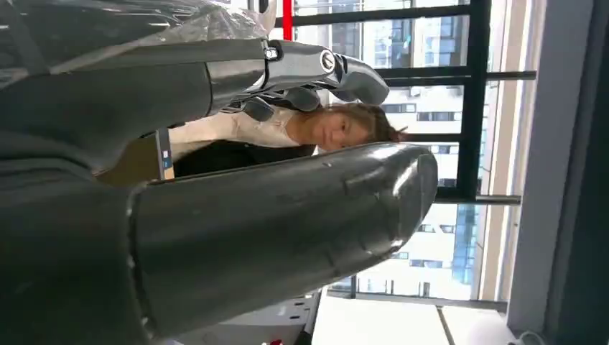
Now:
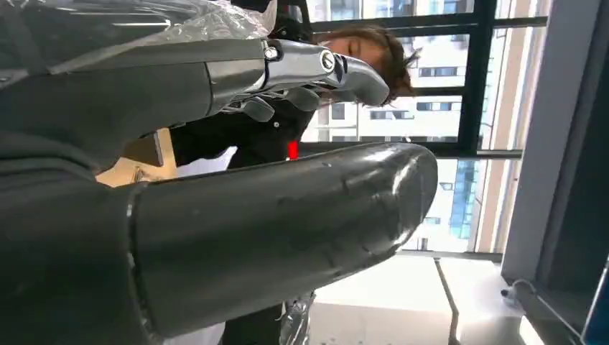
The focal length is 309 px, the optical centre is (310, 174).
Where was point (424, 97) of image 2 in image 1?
[421, 142]
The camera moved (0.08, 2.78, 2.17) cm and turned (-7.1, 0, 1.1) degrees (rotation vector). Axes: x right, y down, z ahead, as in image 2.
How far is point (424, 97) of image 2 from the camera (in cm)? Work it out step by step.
Same point in image 1: (421, 142)
Lens distortion: small
Corrected for the turn = (421, 142) rotated by (7.1, 0, -1.1) degrees = (422, 100)
Parallax in y = 100 - 97 = 3 px, too small to triangulate
Depth ≈ 275.8 cm
